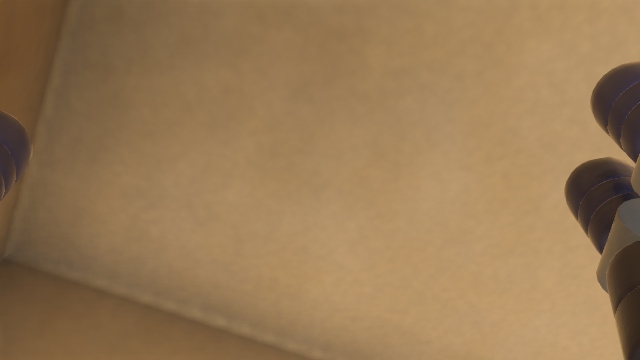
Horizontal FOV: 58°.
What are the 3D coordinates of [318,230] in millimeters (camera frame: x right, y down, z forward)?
(-1, 22, 250)

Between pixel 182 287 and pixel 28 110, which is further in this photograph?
pixel 182 287

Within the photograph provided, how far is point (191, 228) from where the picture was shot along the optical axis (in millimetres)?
249

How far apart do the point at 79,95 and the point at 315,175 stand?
0.095 metres

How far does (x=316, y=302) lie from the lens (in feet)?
0.896

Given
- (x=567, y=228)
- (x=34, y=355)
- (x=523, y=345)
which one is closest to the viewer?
(x=34, y=355)

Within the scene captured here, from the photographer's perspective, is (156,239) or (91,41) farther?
(156,239)

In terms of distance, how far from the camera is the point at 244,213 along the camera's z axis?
244mm

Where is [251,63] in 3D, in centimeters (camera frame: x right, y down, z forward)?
(-2.5, -4.2, 20.8)

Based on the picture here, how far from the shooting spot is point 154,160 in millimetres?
230

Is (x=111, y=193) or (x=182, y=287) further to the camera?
(x=182, y=287)

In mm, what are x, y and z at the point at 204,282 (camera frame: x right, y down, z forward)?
(-53, 47, 266)

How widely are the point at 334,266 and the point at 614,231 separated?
160 millimetres

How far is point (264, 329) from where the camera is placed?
0.929ft

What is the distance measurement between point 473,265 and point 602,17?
0.117 meters

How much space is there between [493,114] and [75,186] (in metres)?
0.170

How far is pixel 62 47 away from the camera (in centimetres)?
20.3

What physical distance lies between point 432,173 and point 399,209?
22mm

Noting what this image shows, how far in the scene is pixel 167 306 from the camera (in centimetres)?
27.3

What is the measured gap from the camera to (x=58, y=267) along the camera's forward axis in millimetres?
260

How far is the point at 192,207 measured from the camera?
24.3cm

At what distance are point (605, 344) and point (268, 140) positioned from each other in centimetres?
20.2

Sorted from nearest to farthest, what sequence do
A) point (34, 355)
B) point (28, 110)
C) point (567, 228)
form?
point (28, 110) → point (34, 355) → point (567, 228)
